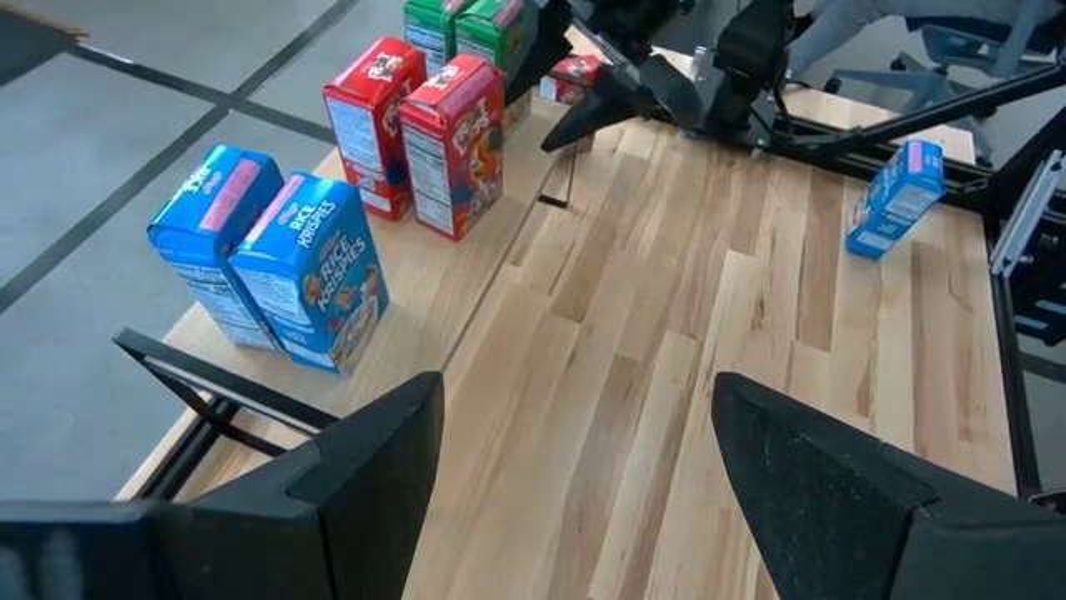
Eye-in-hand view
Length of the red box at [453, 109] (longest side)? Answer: About 131 mm
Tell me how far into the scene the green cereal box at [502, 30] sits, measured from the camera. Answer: About 422 mm
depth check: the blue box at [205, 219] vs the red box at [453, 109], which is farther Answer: The red box
